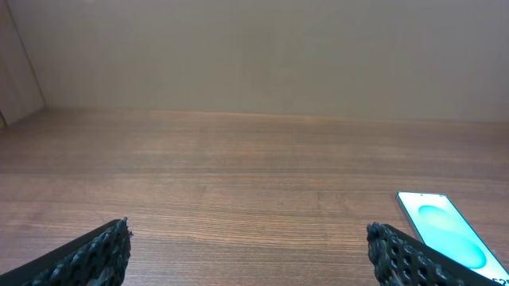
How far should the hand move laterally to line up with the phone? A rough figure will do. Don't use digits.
right: twenty-three centimetres
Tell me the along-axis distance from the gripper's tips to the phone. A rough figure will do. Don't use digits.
sixteen centimetres
